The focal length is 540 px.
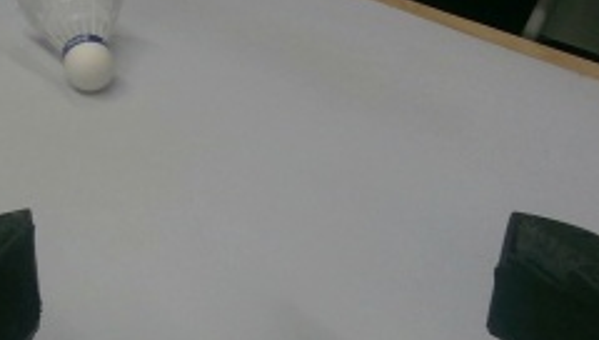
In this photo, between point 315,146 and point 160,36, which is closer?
point 315,146

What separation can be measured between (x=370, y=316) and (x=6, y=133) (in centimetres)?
18.2

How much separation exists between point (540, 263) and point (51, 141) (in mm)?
220

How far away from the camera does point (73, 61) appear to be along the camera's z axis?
0.880ft

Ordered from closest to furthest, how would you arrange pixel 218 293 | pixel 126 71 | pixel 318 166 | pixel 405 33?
pixel 218 293
pixel 318 166
pixel 126 71
pixel 405 33

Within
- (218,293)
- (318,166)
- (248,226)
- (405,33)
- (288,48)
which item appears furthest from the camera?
(405,33)

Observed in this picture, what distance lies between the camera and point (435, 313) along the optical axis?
0.206 metres

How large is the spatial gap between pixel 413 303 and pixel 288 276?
0.047 meters

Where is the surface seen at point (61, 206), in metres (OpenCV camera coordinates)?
(-0.097, 0.014, 0.209)

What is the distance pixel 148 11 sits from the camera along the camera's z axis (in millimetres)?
380

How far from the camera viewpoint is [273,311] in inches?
7.51

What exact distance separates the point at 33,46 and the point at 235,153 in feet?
0.505

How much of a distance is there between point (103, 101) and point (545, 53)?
315 mm

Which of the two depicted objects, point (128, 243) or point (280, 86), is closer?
point (128, 243)

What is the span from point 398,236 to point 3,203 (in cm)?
16.4

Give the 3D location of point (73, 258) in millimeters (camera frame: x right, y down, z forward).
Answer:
(-83, 33, 190)

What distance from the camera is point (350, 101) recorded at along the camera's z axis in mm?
324

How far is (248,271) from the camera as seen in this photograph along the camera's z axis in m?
0.204

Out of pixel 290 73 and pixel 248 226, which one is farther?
pixel 290 73

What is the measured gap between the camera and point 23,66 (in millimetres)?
291

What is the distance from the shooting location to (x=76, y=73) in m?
0.271

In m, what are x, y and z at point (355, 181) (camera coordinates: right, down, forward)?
(0.025, 0.006, 0.263)

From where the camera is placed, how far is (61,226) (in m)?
0.201
